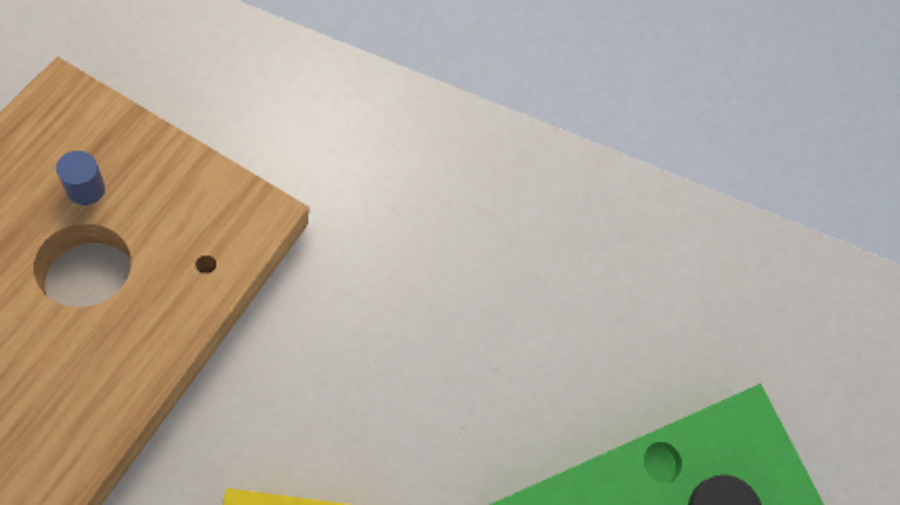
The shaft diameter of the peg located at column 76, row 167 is 1.9 centimetres.
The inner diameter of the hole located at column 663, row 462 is 2.3 centimetres.
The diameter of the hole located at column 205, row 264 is 1.1 centimetres.
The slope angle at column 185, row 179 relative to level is 0°.
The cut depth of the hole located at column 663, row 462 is 0.8 centimetres.
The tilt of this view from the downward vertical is 25°.
